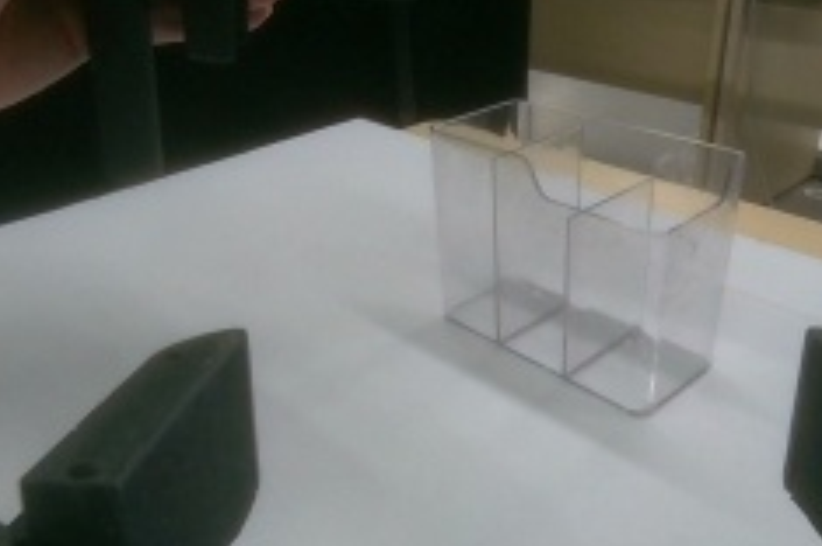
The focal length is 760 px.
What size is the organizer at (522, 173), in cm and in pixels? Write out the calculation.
Actual size ≈ 13.2 cm
Edges: (439, 226), (723, 288)
Apparent size = √((723 - 439)² + (288 - 226)²) = 291 px
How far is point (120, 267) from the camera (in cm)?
45.9
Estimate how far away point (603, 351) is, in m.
0.321
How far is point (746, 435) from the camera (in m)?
0.311
